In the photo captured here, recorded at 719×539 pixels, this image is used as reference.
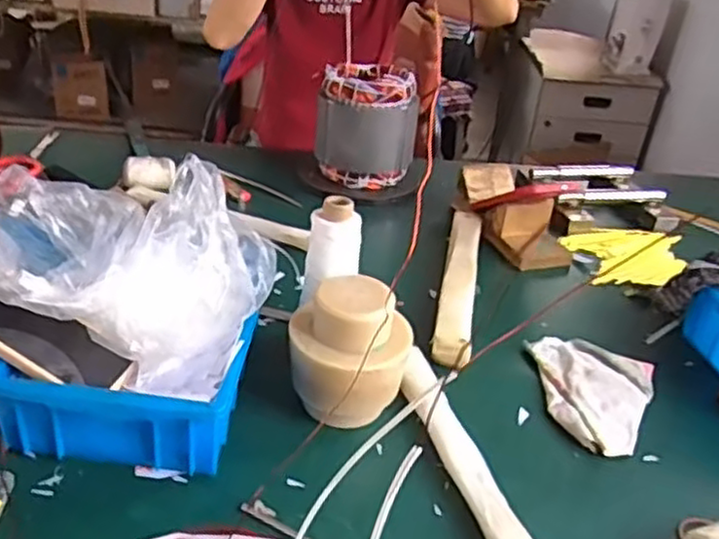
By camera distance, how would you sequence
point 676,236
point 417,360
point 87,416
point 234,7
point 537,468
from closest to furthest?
point 87,416 < point 537,468 < point 417,360 < point 676,236 < point 234,7

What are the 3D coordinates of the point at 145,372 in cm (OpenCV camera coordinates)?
(-19.0, 9.1, 62.7)

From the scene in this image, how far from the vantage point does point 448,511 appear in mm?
613

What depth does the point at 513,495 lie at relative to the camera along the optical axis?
24.79 inches

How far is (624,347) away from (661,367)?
4.6 centimetres

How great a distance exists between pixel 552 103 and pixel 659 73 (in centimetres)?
40.1

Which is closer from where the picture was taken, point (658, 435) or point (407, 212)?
point (658, 435)

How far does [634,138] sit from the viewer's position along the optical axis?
276.7 cm

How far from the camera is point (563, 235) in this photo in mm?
1074

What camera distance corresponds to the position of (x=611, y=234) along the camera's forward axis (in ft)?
3.59

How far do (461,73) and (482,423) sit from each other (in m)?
2.14

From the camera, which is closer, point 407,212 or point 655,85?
point 407,212

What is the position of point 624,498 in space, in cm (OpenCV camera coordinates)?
(23.3, 20.2, 64.7)

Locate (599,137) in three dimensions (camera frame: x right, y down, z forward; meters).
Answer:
(0.901, -0.496, 2.755)

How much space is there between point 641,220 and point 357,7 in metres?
0.68

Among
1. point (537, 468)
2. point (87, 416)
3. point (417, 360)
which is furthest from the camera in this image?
point (417, 360)

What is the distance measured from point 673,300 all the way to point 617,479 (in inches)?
10.53

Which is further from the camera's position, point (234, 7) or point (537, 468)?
point (234, 7)

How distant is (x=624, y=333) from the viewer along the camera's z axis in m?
0.88

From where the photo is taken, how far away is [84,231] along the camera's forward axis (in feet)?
2.30

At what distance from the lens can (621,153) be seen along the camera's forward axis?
277.7 cm

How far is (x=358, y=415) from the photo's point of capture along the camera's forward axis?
653 millimetres

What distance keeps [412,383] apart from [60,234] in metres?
0.38
